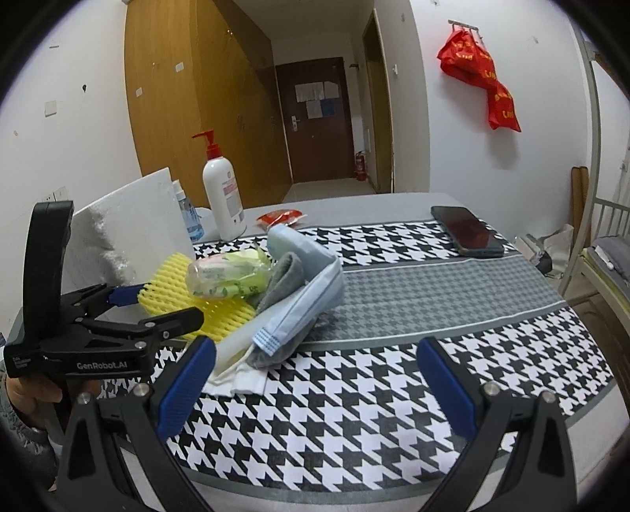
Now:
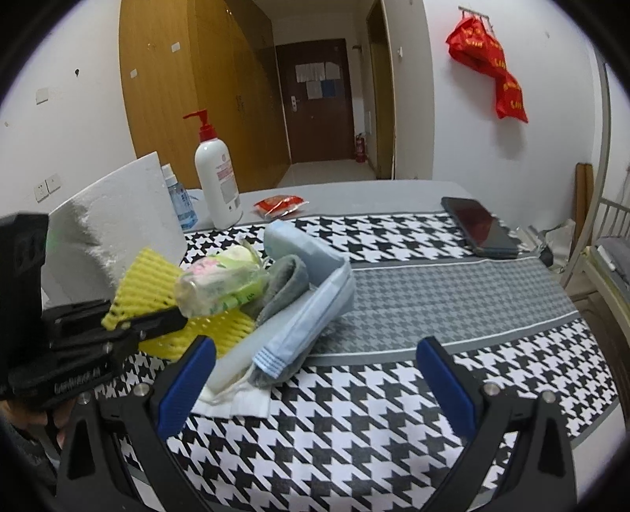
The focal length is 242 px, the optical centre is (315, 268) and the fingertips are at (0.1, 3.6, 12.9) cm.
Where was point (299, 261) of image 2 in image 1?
[295, 257]
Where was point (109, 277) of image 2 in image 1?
[120, 280]
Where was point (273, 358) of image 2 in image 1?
[269, 337]
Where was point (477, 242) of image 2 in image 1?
[462, 244]
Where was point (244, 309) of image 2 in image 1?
[248, 300]
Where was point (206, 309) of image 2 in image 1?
[205, 288]
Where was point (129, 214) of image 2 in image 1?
[143, 222]
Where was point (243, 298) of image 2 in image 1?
[245, 288]
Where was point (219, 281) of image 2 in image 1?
[220, 268]
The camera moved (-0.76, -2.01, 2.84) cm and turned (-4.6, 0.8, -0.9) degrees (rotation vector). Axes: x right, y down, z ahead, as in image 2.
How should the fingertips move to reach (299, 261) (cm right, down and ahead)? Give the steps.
In image 1: (295, 257)
Lens distortion: small
Corrected for the turn = (295, 257) rotated by (4.6, -0.8, 0.9) degrees = (292, 237)
Disparity in y = 237 − 261 = -24 px
Pixels from centre = 237 − 268 = -31 px
Depth = (focal length × move down − pixels from centre × move ahead) ÷ disparity = (242 × (-2.01) − (-31) × 2.84) ÷ (-24) = (-486.42 − (-88.04)) ÷ (-24) = -398.38 ÷ (-24) = 16.6 cm
Right of the camera = (x − centre x) × depth ÷ focal length = (299 − 315) × 16.6 ÷ 242 = -1.1 cm
Down from the camera = (y − centre y) × depth ÷ focal length = (261 − 268) × 16.6 ÷ 242 = -0.5 cm
Offset = (right, down, depth) − fingertips = (-1.1, -0.5, 16.6) − (0.1, 3.6, 12.9) = (-1.2, -4.1, 3.7) cm
If I closed now, would that point be between the fingertips? no
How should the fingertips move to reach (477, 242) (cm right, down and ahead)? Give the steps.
In image 1: (462, 244)
Lens distortion: too large to triangulate
Estimated depth ≈ 25.4 cm
Right of the camera ≈ 20.4 cm
Down from the camera ≈ -3.3 cm
Offset = (right, down, depth) − fingertips = (20.4, -3.3, 25.4) − (0.1, 3.6, 12.9) = (20.3, -6.9, 12.5) cm
If I closed now, would that point be between the fingertips? no
